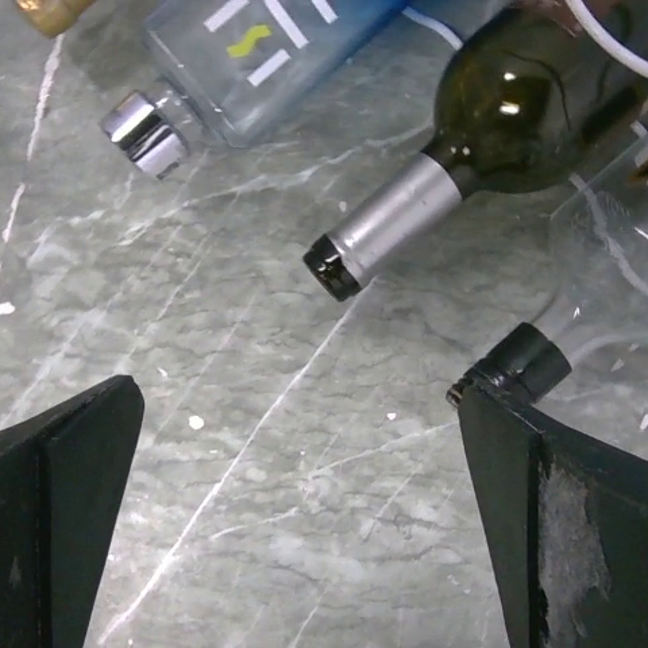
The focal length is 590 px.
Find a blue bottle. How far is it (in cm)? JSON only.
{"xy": [246, 53], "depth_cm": 22.4}
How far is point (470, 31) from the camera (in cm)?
29.6
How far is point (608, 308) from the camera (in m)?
0.294
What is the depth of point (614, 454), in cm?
9.4
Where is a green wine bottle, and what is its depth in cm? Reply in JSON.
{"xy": [536, 95], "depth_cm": 23.1}
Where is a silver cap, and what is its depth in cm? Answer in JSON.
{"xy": [134, 124], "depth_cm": 23.5}
